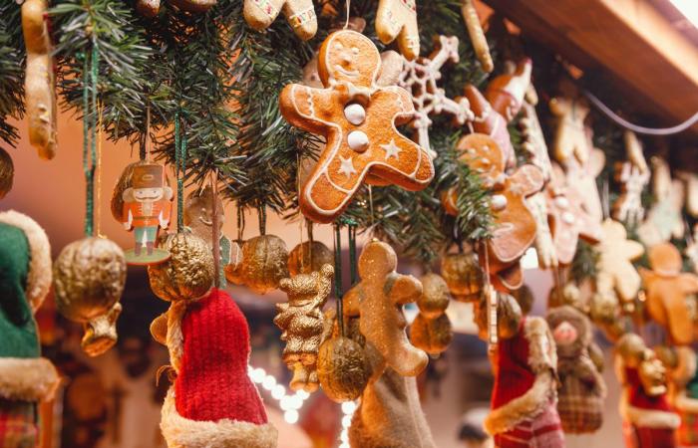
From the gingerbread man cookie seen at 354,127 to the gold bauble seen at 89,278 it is 169 mm.
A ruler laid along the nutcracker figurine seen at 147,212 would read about 49 mm.
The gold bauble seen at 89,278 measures 31 mm across.
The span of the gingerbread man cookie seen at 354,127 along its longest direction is 88 mm.
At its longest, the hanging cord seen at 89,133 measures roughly 92 mm.
